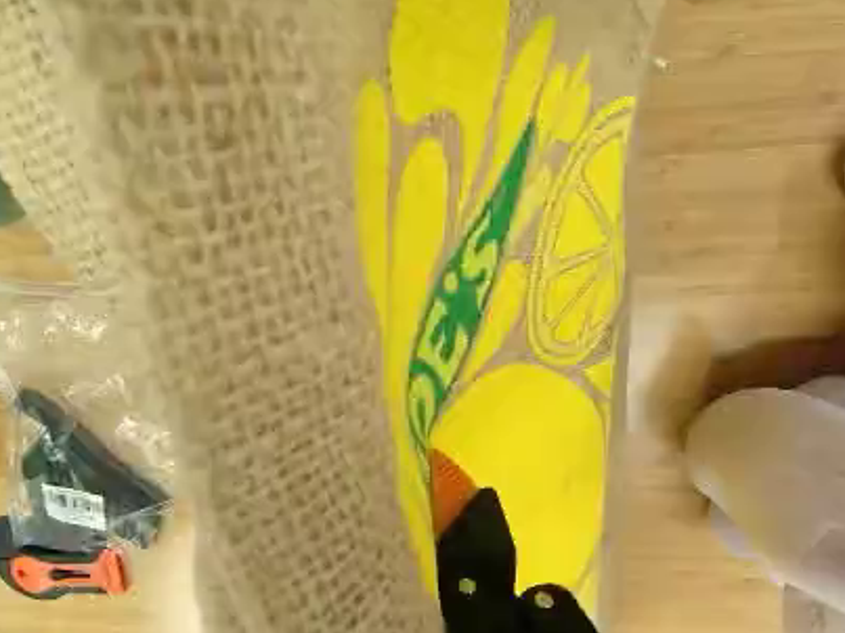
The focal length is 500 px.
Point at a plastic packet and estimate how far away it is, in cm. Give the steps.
Position in the image: (89, 464)
Endpoints: (74, 285), (96, 548)
Apparent size = √((96 − 74)² + (548 − 285)²) = 264 px
Physical size ≈ 22.2 cm
Distance = focal length × physical size / apparent size = 500 × 22.2 / 264 = 42.0 cm
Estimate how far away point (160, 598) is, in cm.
44.8
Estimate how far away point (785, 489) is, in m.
0.231
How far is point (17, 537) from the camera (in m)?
0.426
